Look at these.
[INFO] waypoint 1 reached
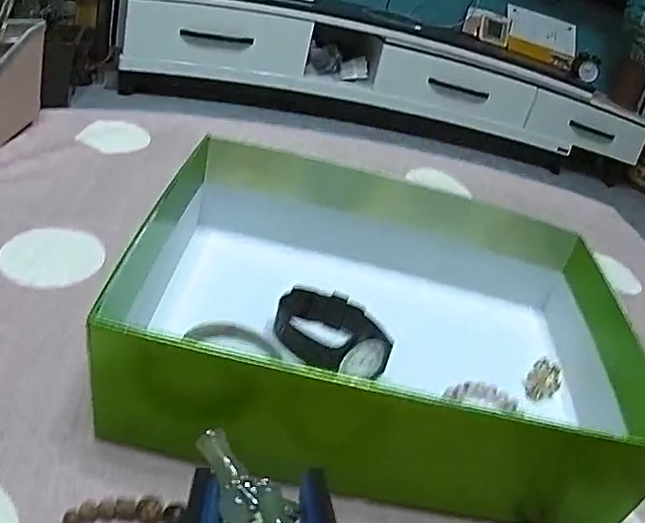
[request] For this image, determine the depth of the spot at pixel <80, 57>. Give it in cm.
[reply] I'd estimate 172.9 centimeters.
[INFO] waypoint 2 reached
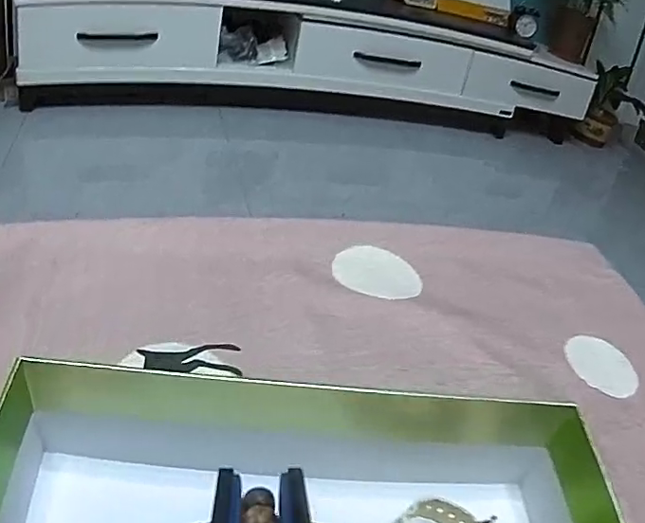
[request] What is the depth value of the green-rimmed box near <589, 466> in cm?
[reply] Looks like 25.1 centimeters.
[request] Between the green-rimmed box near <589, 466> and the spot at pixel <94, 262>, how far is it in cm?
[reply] Best guess: 34.8 centimeters.
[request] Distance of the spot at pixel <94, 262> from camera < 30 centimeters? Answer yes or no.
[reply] no
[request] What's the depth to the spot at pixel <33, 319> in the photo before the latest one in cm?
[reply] Maybe 30.0 centimeters.
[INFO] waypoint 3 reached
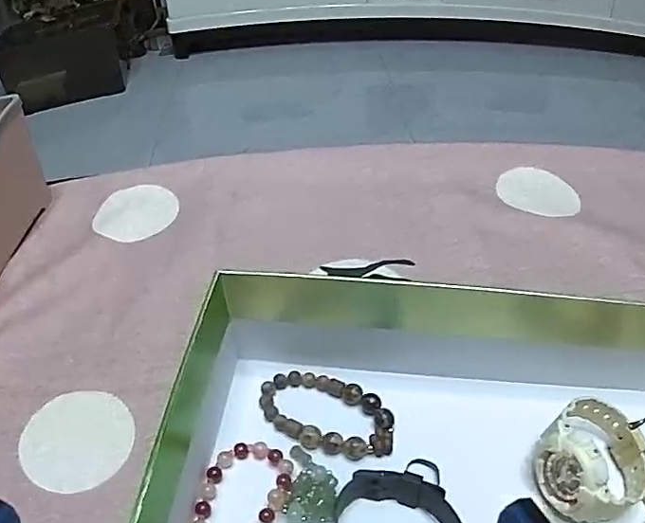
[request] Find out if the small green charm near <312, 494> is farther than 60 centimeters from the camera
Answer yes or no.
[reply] no
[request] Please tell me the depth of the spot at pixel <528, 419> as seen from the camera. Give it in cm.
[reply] That's 30.2 centimeters.
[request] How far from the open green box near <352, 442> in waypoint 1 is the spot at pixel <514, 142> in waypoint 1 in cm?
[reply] The distance is about 211.7 centimeters.
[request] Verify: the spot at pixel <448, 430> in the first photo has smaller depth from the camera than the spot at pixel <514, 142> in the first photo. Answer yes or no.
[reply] yes
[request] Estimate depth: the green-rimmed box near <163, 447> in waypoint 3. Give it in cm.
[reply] I'd say 22.0 centimeters.
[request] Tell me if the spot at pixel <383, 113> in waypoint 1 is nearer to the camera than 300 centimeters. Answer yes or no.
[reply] yes
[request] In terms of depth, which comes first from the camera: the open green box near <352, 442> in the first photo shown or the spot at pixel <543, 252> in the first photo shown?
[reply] The nearer one is the open green box near <352, 442> in the first photo shown.
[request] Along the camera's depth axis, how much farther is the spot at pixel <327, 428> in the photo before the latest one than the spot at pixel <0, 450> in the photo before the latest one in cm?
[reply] Roughly 6.3 centimeters.
